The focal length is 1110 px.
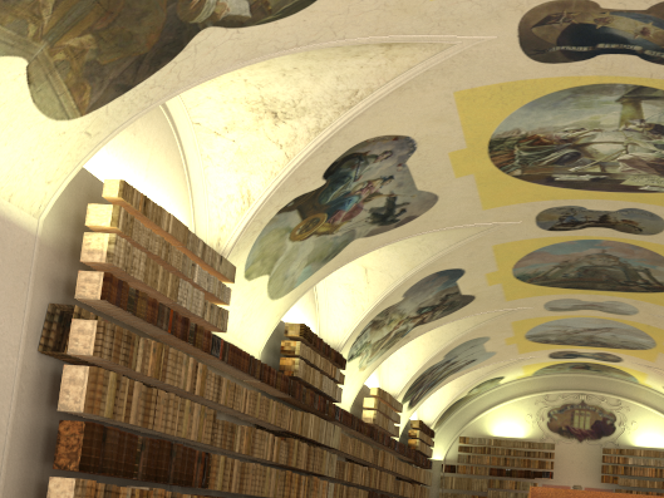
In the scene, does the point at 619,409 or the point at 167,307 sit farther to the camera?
the point at 619,409

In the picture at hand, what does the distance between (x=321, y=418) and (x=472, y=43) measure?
34.8ft

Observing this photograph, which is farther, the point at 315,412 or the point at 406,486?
the point at 406,486

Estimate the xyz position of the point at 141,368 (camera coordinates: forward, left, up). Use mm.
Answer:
(12270, 2051, -1298)

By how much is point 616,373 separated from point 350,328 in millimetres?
17986

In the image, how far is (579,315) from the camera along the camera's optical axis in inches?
1153

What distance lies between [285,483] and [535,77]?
26.5 feet

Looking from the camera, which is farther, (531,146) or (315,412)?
(315,412)

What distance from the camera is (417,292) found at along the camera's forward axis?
77.4 feet

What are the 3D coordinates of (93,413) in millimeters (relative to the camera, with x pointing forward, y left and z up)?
(11167, 2331, -1624)

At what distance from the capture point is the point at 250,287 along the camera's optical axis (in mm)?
16962

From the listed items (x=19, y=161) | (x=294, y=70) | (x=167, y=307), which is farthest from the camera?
(x=294, y=70)

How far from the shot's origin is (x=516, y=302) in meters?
27.4

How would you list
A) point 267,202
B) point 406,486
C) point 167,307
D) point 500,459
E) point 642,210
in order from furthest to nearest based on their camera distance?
point 500,459
point 406,486
point 642,210
point 267,202
point 167,307

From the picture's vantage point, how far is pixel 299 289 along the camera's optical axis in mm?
18761

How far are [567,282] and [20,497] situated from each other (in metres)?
16.9

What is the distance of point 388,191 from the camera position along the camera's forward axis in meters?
17.5

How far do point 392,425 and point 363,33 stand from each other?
17.6 metres

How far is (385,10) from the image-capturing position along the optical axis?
40.4ft

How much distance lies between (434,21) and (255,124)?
306cm

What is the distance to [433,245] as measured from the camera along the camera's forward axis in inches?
846

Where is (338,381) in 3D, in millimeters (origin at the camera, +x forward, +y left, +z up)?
(22216, -124, -2657)

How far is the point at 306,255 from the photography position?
17.9 meters
